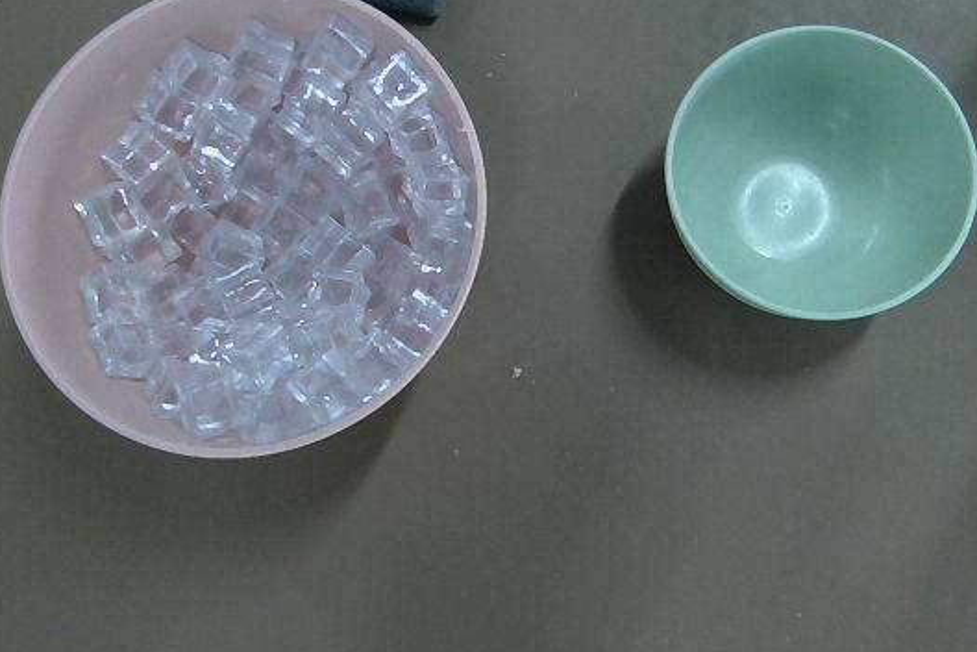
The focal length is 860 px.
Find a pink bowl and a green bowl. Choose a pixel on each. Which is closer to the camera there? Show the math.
Pink bowl: at (80, 112), depth ≈ 36.5 cm
Green bowl: at (820, 167), depth ≈ 41.6 cm
Compare the depths: 36.5 < 41.6
Closer: pink bowl
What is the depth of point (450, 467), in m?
0.415
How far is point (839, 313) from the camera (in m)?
0.360
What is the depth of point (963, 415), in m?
0.406
